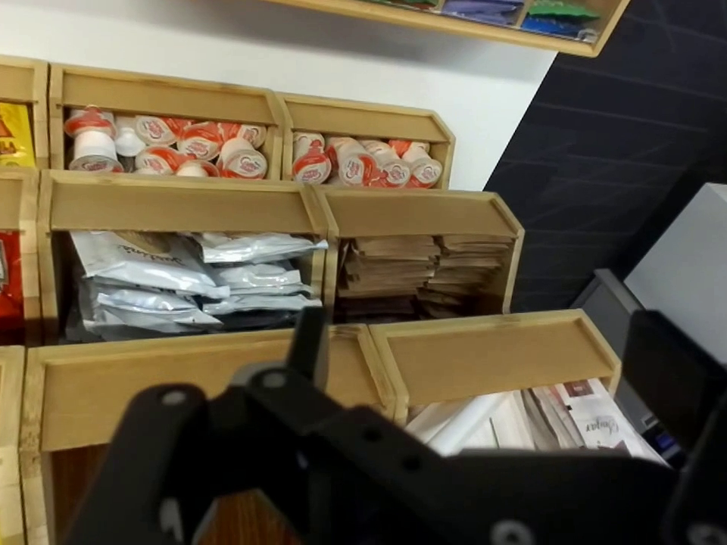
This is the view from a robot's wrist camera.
Tell me: point (701, 115) or point (545, 365), which is nearer the camera?
Answer: point (545, 365)
Depth-wise, which is further back, point (271, 256) or point (18, 390)?
Answer: point (271, 256)
Report the depth value at point (554, 254). Use centimeters.
Answer: 220.3 cm
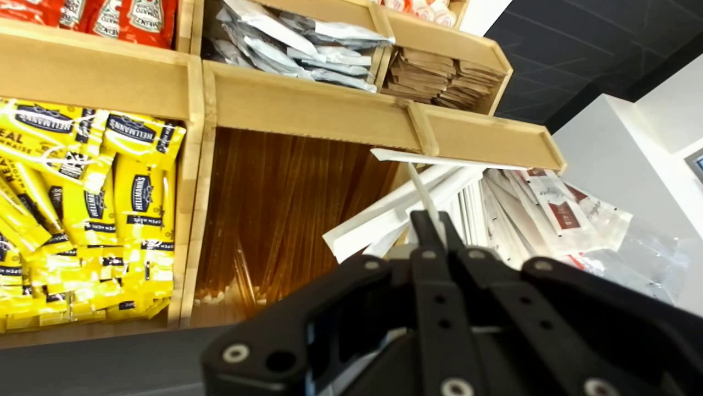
Tell me: point (436, 240) or point (650, 207), which is nearer the camera?
Answer: point (436, 240)
Depth-wise, which is further back, point (622, 180) or point (399, 36)?
Answer: point (622, 180)
Report the depth value at point (611, 138). Use centimeters.
Answer: 199.3 cm
